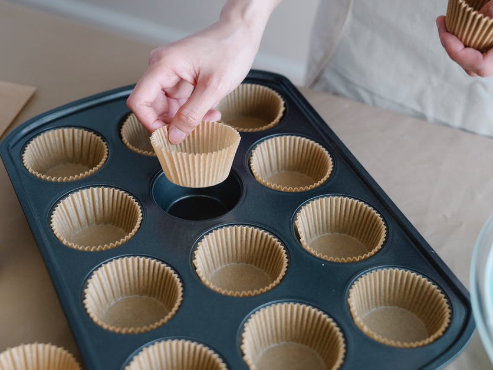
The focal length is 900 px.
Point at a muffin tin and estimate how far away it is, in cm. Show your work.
Location: (229, 248)
Edge pixels: (17, 191), (470, 312)
Size in pixels = sqrt((470 - 17)**2 + (312 - 191)**2) = 469 px
Real size ~ 33.5 cm
Depth = focal length * real size / size in pixels = 900 * 33.5 / 469 = 64.3 cm
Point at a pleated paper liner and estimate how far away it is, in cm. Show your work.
Location: (399, 307)
Edge pixels: (348, 292), (449, 323)
Size in pixels = sqrt((449 - 348)**2 + (323 - 292)**2) = 106 px
Real size ~ 7.3 cm
Depth = focal length * real size / size in pixels = 900 * 7.3 / 106 = 62.0 cm
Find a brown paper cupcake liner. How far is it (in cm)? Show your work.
Location: (132, 295)
Edge pixels: (84, 300), (182, 288)
Size in pixels = sqrt((182 - 84)**2 + (300 - 288)**2) = 99 px
Real size ~ 7.0 cm
Depth = focal length * real size / size in pixels = 900 * 7.0 / 99 = 63.6 cm
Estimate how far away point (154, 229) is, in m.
0.659
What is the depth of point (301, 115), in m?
0.758
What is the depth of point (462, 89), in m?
0.781
